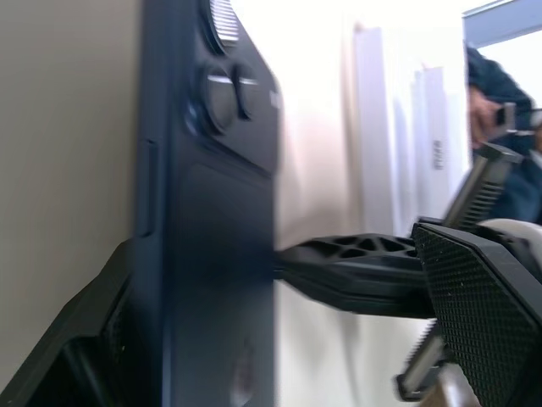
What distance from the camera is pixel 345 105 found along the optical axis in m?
0.200

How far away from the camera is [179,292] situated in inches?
2.44

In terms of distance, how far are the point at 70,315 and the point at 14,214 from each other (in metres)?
0.029

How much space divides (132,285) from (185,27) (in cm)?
4.9

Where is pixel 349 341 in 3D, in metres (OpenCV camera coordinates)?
(0.047, 0.081, 0.195)

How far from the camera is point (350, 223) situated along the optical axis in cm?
20.3

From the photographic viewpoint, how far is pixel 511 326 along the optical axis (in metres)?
0.060

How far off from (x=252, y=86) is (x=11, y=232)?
6.6 centimetres

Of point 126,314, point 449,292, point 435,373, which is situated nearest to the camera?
point 126,314

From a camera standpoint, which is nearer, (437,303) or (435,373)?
(437,303)

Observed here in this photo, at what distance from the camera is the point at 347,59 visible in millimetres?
204

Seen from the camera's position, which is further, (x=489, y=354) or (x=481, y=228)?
(x=481, y=228)

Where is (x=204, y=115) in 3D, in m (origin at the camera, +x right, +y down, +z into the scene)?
(-0.013, -0.018, 0.068)

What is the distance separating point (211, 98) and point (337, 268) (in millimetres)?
76

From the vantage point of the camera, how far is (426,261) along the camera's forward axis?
96 millimetres

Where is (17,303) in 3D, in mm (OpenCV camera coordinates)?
(-55, 22, 72)

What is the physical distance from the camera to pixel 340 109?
0.639 feet

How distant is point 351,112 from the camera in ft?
0.673

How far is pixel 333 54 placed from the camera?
191mm

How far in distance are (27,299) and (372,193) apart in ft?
0.636

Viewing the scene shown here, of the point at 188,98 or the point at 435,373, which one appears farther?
the point at 435,373

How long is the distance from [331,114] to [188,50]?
136 millimetres

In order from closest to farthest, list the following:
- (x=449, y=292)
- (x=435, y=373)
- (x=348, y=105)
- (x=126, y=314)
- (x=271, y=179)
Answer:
(x=126, y=314) → (x=449, y=292) → (x=271, y=179) → (x=435, y=373) → (x=348, y=105)
